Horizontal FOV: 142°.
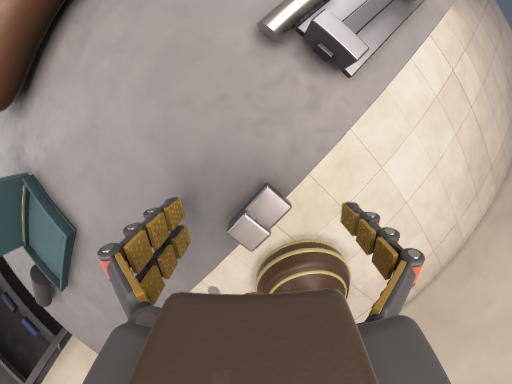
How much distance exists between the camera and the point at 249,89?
0.562ft

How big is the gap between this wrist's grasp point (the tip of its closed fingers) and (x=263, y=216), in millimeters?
27

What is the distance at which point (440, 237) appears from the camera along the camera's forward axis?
105.7 centimetres

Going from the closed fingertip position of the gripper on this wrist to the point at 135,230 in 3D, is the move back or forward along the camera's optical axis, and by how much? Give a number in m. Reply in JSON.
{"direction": "back", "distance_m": 0.061}

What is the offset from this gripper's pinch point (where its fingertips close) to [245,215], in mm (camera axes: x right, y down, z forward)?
(-15, 0, 15)

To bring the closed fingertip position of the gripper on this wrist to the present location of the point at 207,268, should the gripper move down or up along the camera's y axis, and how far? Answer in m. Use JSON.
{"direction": "down", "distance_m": 0.072}

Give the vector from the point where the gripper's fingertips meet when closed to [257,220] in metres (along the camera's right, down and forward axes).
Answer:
(-0.004, 0.005, 0.021)

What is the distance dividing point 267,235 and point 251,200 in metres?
0.036

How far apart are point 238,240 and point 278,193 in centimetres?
5.8

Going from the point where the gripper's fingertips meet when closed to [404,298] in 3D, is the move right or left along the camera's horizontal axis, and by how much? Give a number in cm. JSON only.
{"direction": "right", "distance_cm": 5.9}

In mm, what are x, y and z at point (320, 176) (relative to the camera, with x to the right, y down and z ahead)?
(308, -74, 949)

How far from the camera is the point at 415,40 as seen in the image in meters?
0.139

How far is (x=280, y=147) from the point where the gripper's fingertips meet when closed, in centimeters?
6.8

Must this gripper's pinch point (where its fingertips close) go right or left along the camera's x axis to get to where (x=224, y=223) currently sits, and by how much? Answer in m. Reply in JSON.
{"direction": "left", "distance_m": 0.039}

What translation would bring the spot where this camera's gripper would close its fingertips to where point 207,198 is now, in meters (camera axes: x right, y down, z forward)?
(-0.055, -0.014, 0.038)

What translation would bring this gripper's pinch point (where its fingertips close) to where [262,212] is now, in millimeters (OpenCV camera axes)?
(0, -2, 26)

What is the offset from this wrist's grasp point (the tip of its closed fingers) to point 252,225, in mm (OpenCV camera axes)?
(-9, 9, 18)

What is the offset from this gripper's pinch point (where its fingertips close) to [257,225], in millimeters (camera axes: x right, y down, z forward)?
(-5, 9, 18)

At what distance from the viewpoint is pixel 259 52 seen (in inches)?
6.27

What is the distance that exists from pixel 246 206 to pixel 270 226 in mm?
31
